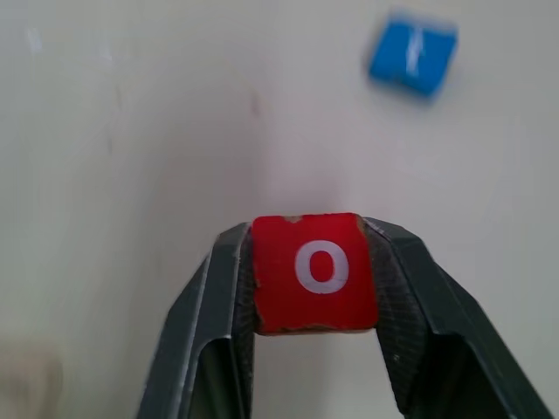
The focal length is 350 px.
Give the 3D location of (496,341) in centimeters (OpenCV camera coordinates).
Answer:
(3.7, 2.2, 5.8)

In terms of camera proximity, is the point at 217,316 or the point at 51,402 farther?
the point at 51,402

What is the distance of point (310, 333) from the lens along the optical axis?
0.273 ft

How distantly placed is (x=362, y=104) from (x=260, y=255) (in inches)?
3.71

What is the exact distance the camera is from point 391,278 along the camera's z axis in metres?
0.073

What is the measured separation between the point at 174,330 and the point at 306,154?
0.102 m

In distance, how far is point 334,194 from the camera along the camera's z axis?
142 mm

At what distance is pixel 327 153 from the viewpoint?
147mm

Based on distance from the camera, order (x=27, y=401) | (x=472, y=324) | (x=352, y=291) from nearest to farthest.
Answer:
(x=472, y=324) < (x=352, y=291) < (x=27, y=401)

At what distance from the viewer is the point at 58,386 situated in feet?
0.403

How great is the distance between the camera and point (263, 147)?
0.149 meters

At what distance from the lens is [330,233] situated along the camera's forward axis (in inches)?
3.61

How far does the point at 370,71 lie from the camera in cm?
15.0

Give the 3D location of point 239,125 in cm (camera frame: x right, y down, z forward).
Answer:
(-1.6, -3.7, 15.2)

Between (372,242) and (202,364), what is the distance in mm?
50

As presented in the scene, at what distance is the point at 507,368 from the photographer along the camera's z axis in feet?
0.180

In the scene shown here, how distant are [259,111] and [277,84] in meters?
0.016

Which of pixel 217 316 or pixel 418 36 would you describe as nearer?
pixel 217 316

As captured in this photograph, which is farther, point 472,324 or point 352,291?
point 352,291

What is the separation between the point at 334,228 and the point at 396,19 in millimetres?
120

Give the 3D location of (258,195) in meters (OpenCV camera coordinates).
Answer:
(-0.007, -0.005, 0.143)

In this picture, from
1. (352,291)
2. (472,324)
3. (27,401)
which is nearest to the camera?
(472,324)

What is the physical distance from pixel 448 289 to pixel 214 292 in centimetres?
4.4
